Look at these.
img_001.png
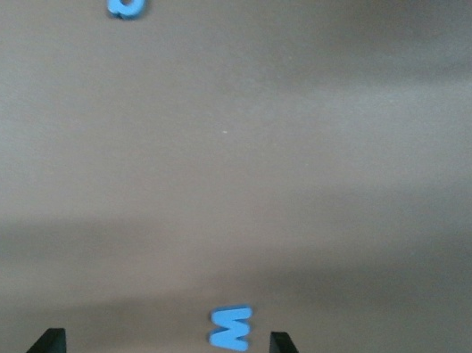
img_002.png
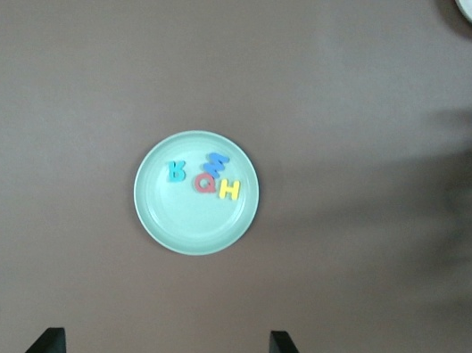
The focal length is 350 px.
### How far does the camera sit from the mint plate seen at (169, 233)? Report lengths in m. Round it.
0.58m

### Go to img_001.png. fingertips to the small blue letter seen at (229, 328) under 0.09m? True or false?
false

